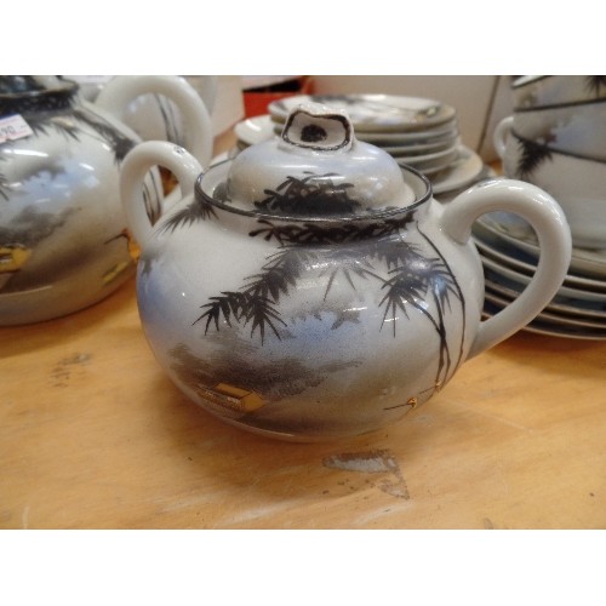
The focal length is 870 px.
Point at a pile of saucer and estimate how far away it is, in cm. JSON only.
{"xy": [390, 133], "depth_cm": 47.0}
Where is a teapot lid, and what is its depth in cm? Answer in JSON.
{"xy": [314, 173], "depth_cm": 31.3}
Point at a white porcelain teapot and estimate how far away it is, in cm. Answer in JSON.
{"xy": [321, 280], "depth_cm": 30.1}
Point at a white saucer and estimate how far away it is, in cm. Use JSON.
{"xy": [375, 109], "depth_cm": 52.3}
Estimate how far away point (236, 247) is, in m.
0.311
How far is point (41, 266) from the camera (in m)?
0.389
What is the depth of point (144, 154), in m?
0.356
